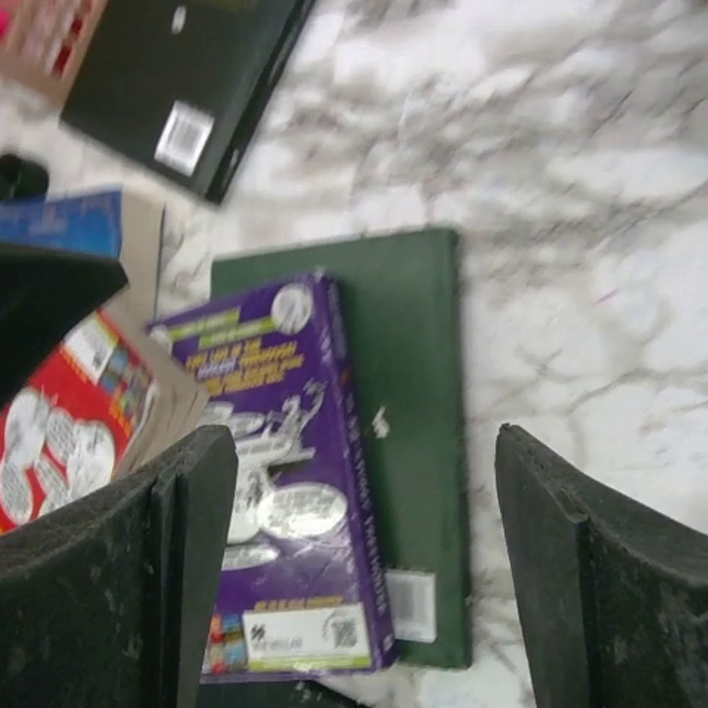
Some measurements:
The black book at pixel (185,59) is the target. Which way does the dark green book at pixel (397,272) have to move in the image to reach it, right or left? left
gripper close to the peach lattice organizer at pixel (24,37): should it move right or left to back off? right
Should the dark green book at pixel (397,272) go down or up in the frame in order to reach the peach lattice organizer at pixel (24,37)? up
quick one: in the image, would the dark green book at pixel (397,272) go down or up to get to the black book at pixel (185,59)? up
